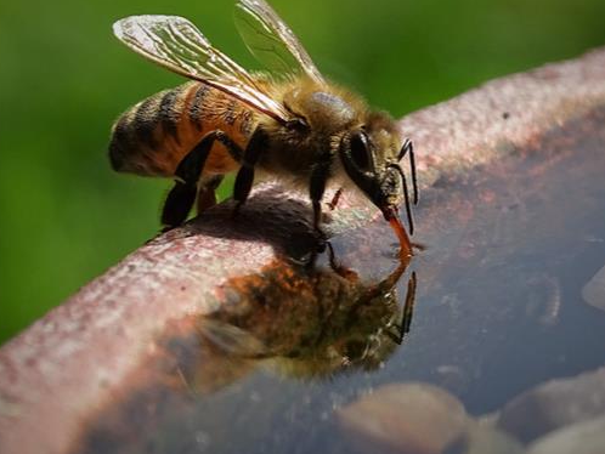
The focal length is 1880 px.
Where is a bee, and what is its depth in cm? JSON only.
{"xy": [255, 120], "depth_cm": 7.6}
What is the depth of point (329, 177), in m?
0.074
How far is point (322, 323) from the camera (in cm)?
6.4
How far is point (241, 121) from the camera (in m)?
0.077
